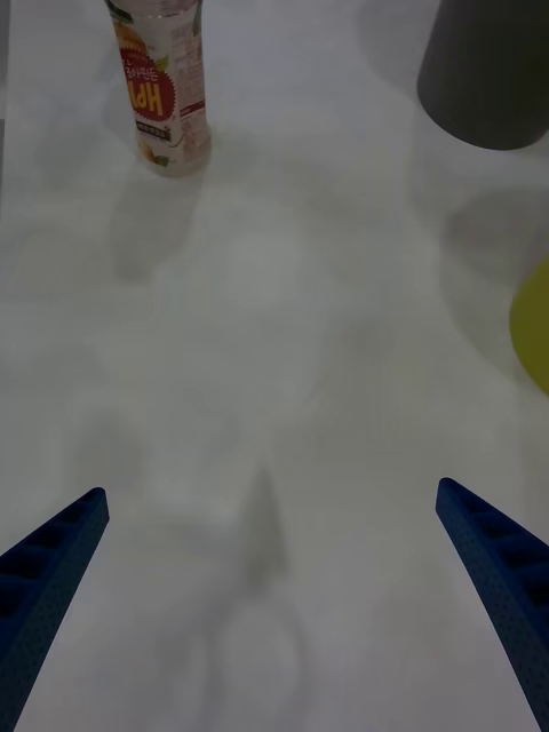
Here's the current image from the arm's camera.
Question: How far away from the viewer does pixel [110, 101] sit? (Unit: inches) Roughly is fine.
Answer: approximately 17 in

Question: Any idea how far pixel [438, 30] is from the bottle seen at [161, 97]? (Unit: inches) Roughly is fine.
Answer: approximately 12 in

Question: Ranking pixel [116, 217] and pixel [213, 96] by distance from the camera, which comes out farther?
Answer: pixel [213, 96]

